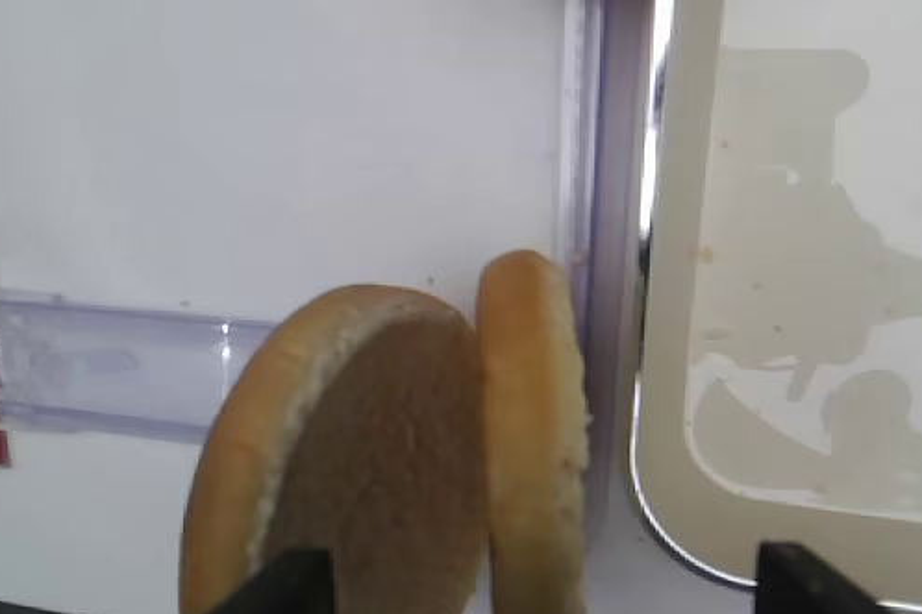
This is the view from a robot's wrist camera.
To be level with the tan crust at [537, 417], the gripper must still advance 2 centimeters.
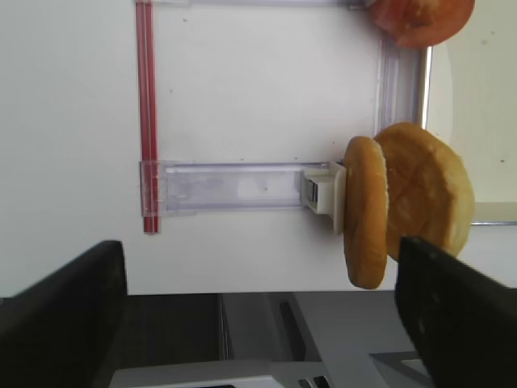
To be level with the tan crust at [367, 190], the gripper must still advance 8 centimeters.
